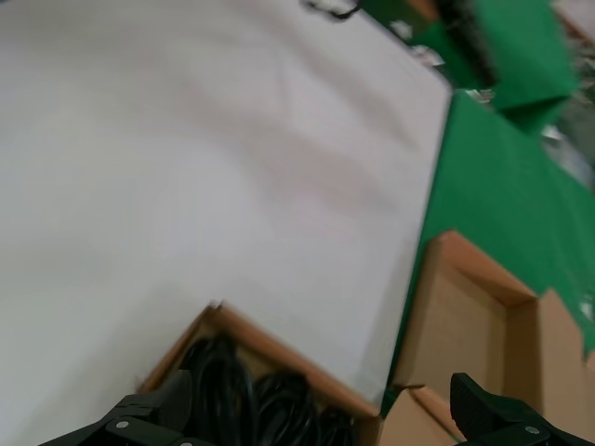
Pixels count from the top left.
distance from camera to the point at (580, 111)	396 centimetres
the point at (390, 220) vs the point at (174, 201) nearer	The point at (174, 201)
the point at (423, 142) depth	69 centimetres
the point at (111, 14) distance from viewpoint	46 centimetres
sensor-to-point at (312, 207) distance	48 centimetres
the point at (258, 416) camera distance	29 centimetres
